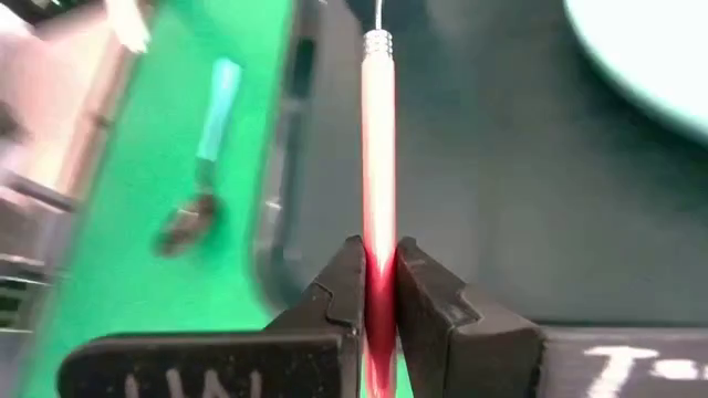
The point at 285,205 has a depth from the camera of 25.8 centimetres.
Weighing the point at 343,229 against the point at 87,52 for camera distance, the nearer is the point at 343,229.
The depth of the point at 322,102 is 28.3 centimetres.
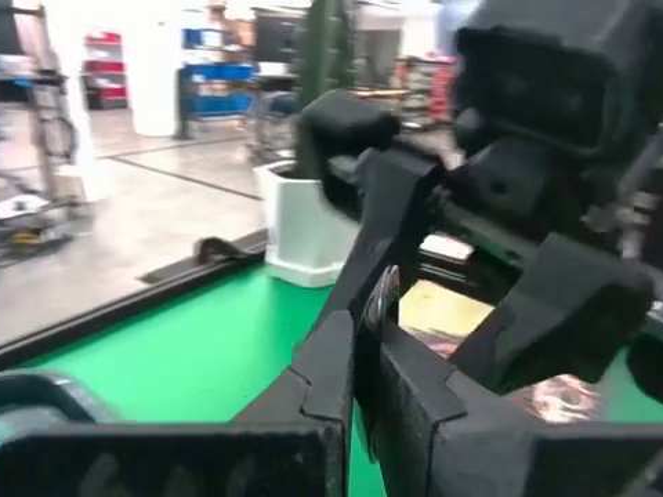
The point at 300,162 has a depth from the camera of 54.9 centimetres.
Weighing the point at 474,138 against the point at 0,76 for camera distance, the nearer is the point at 474,138.
The depth of the point at 415,435 is 6.6 centimetres.
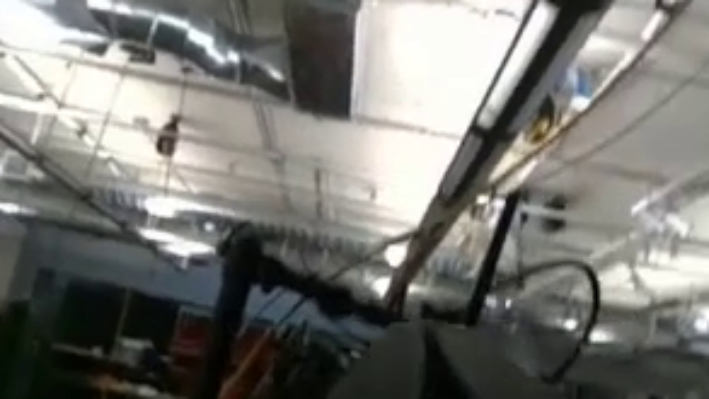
The point at 315,6 has a depth from the camera of 304.5 centimetres.
The depth of the point at 1,146 is 505.3 centimetres.
